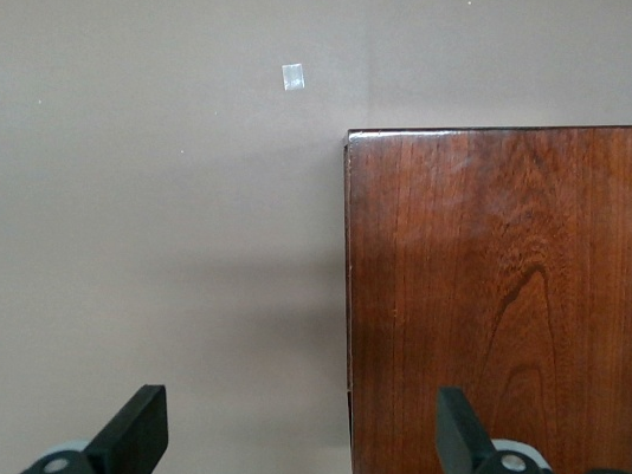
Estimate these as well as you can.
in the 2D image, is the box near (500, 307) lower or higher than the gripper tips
higher

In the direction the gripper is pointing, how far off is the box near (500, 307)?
about 222 mm

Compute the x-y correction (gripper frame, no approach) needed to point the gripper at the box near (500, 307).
right 153 mm and down 25 mm

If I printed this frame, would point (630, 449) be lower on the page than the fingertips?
yes

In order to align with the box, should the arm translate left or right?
right

